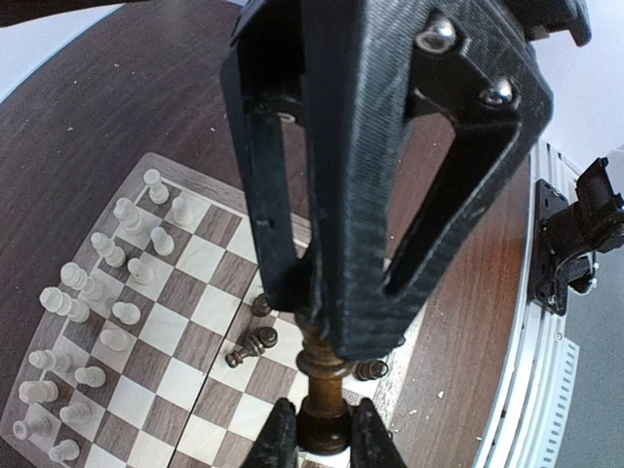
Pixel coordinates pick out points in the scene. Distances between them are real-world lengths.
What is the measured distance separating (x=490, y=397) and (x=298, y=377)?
8.00 inches

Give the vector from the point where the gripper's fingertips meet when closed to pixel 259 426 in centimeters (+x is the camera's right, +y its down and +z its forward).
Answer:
(-4.4, 7.7, 11.3)

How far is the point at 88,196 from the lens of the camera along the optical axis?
0.26m

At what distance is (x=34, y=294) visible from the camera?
21.5 cm

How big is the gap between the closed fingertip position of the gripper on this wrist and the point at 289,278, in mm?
44

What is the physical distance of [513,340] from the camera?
307 millimetres

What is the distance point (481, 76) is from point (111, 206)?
280mm

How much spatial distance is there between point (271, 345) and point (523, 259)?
12.43 inches

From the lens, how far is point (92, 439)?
6.71 inches

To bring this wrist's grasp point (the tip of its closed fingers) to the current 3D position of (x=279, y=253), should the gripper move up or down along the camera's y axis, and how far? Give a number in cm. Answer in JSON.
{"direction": "up", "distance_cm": 5.0}

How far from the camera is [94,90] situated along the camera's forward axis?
0.30 metres

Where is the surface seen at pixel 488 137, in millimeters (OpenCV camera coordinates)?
(39, -25, 67)

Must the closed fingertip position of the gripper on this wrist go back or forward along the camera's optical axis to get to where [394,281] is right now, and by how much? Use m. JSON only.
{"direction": "back", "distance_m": 0.025}

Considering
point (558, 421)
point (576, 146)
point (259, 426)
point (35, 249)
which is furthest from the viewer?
point (576, 146)

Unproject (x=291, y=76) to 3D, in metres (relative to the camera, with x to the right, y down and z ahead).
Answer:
(-0.009, -0.049, 0.088)

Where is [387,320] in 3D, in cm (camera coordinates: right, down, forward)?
(1.4, 1.6, 6.6)

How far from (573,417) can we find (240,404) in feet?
1.28

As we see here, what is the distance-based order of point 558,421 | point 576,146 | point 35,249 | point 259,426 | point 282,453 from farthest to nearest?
point 576,146 → point 558,421 → point 35,249 → point 259,426 → point 282,453

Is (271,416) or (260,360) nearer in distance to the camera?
(271,416)

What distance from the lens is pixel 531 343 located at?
0.31m

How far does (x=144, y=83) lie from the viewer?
324mm

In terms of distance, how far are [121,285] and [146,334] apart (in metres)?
0.04

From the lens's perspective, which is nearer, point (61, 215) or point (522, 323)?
point (61, 215)

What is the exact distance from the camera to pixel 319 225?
0.06 m

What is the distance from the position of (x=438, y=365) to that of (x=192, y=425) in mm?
217

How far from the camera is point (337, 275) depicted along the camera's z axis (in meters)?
0.06
